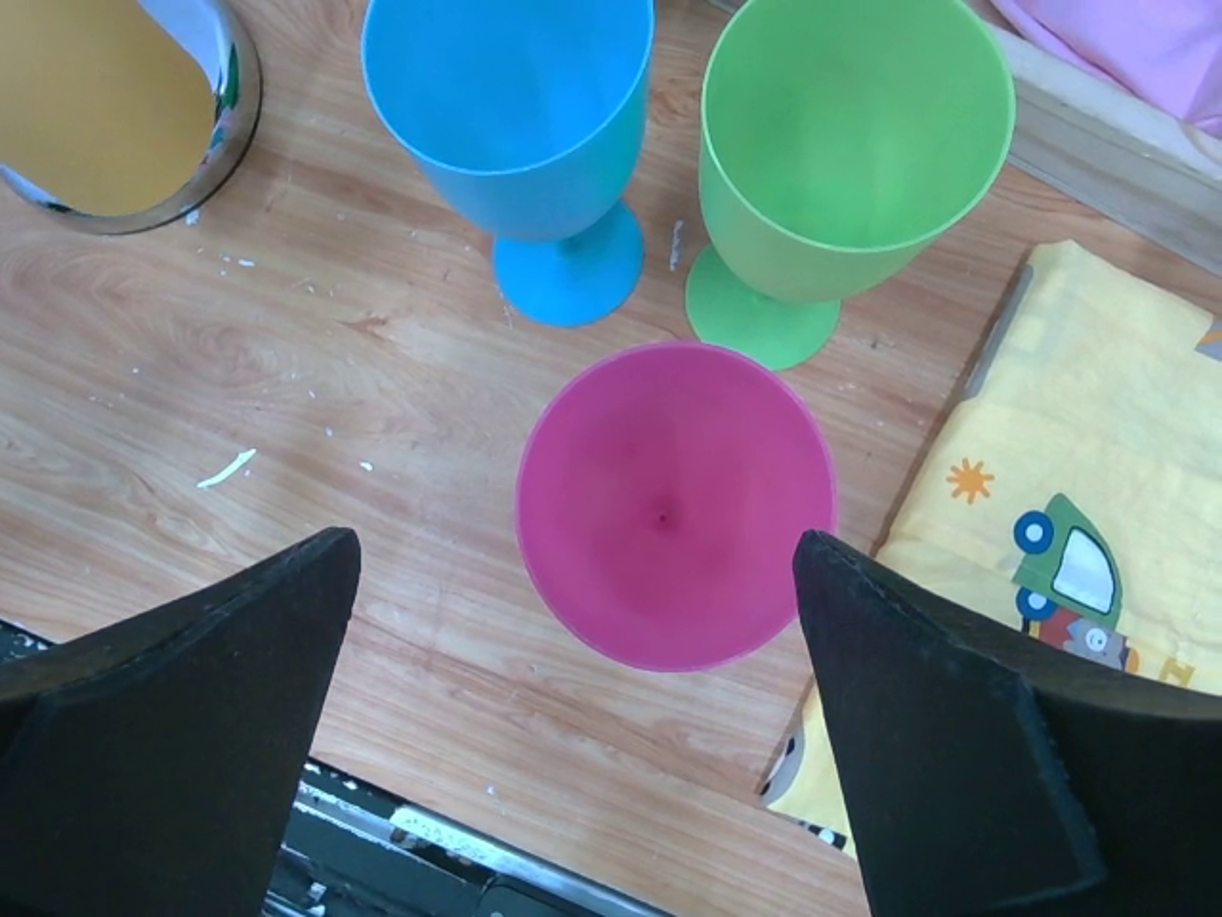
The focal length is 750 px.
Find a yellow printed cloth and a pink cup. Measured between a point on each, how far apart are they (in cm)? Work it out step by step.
Yellow printed cloth: at (1062, 507), depth: about 32.6 cm
Pink cup: at (676, 472), depth: about 27.1 cm
Difference in the image plane: about 17.7 cm
Depth difference = 32.6 - 27.1 = 5.5 cm
Total distance = sqrt(difference in the image plane^2 + depth difference^2) = sqrt(17.7^2 + 5.5^2) = 18.5 cm
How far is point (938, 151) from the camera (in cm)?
23.0
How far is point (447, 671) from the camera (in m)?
0.351
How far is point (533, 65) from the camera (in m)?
0.266
